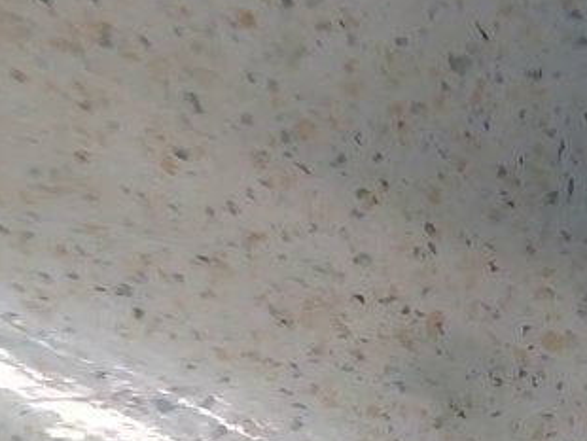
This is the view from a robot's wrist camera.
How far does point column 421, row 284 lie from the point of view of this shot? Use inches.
5.9 inches
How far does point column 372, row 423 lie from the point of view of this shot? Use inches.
6.1 inches
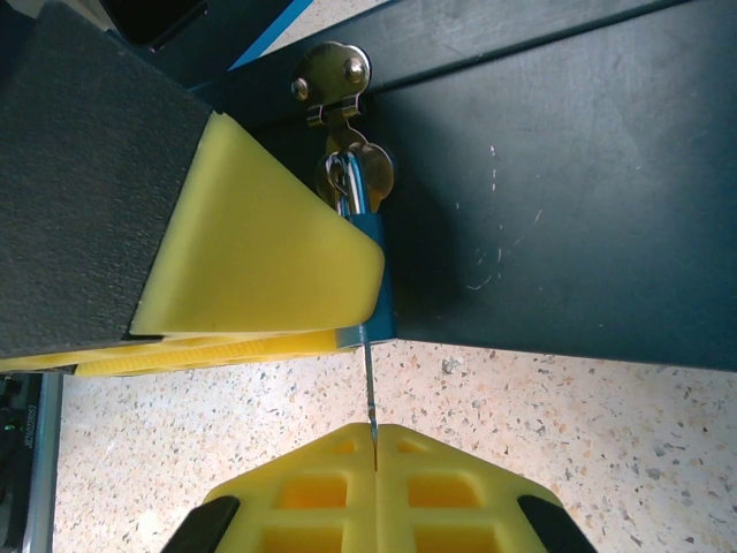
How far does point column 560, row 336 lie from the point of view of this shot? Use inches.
3.5 inches
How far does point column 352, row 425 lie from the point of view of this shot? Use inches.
3.5 inches
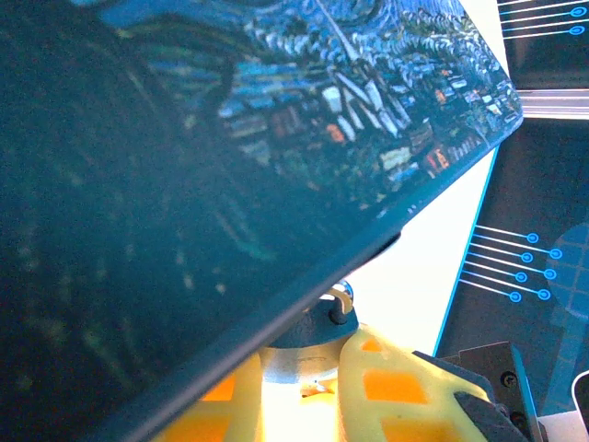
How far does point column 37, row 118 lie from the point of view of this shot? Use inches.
1.7 inches
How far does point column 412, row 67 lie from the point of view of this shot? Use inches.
3.1 inches
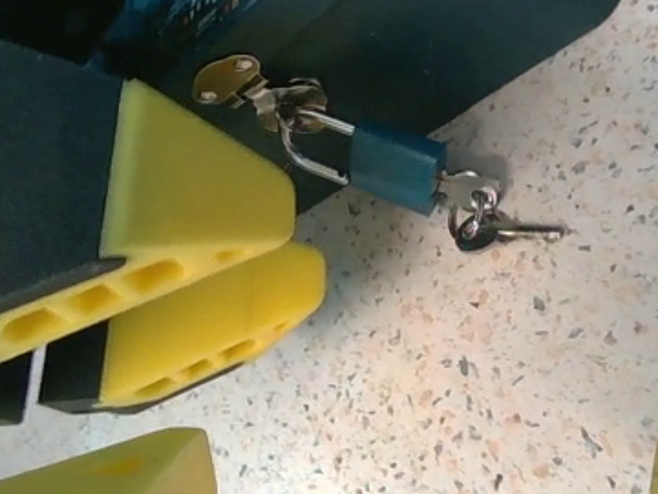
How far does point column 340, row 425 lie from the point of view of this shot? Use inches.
8.4 inches
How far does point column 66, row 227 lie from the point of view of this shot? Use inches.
5.0 inches
